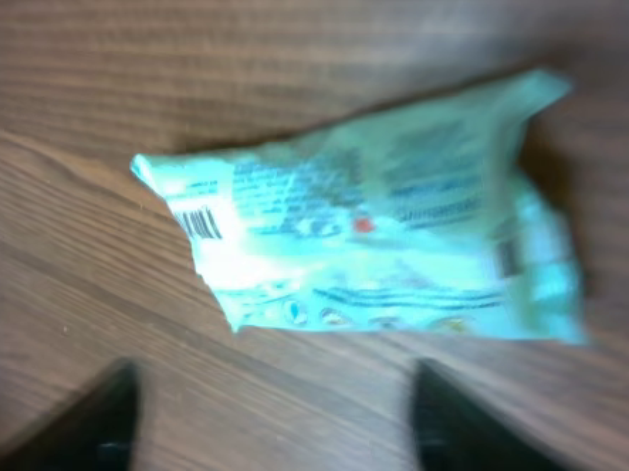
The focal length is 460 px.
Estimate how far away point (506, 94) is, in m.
0.118
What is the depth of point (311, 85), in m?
0.149
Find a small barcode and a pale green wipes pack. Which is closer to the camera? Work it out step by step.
Small barcode: at (196, 220), depth ≈ 15.2 cm
Pale green wipes pack: at (372, 224), depth ≈ 12.5 cm
Comparison: 12.5 < 15.2
Closer: pale green wipes pack
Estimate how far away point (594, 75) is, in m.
0.115
